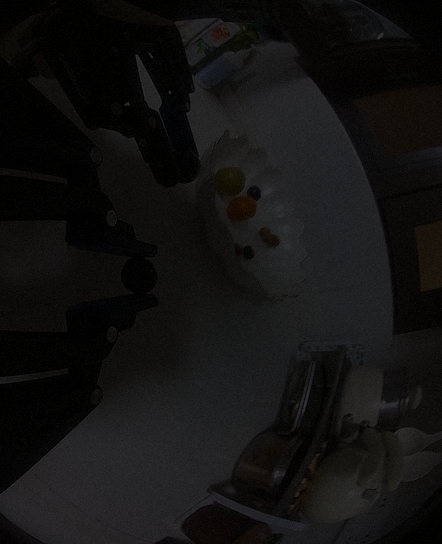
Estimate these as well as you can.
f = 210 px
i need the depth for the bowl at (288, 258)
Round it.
roughly 39 cm
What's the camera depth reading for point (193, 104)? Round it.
roughly 34 cm
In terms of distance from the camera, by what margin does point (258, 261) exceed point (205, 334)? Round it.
roughly 10 cm
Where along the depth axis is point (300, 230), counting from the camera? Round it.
roughly 41 cm
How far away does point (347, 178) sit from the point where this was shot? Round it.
roughly 34 cm
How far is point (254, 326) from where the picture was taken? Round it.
roughly 34 cm
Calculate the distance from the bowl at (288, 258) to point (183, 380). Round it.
roughly 29 cm
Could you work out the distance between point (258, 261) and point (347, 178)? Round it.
roughly 27 cm
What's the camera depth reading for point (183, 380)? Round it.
roughly 22 cm
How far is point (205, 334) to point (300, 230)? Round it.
roughly 30 cm
